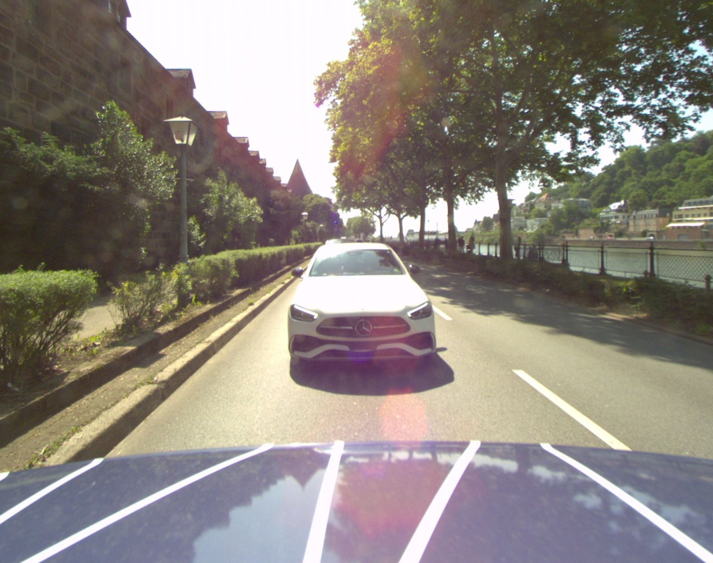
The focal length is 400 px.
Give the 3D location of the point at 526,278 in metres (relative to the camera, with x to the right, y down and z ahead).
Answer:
(5.52, -0.14, 13.41)

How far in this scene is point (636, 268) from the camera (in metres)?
14.3

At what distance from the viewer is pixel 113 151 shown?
9957 millimetres

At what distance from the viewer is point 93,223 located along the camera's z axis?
966 cm

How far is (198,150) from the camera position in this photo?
21.5 metres

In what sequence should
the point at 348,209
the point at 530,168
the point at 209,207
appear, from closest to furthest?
the point at 209,207 < the point at 530,168 < the point at 348,209

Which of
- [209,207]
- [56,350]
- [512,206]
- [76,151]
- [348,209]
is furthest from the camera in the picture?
[348,209]

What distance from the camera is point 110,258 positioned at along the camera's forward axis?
10812 mm

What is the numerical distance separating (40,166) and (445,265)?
65.3 feet

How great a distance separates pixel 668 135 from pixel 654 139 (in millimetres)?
1187

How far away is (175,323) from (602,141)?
78.1ft

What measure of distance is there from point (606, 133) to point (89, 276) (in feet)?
81.1

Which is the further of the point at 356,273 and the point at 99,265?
the point at 99,265

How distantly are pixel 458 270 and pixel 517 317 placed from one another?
1166 centimetres

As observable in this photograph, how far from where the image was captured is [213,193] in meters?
19.7

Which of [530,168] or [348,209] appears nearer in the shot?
[530,168]

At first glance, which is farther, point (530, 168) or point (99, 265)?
point (530, 168)

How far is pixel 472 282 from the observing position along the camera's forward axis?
1581cm

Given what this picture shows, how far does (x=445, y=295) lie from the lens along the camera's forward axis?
11.7m

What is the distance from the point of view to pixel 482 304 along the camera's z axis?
1036cm

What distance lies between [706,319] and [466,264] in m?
12.8

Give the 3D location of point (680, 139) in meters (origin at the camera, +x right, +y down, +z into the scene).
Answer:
(14.08, -6.24, 17.59)

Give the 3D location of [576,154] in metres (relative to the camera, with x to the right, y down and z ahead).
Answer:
(13.96, -8.12, 25.53)
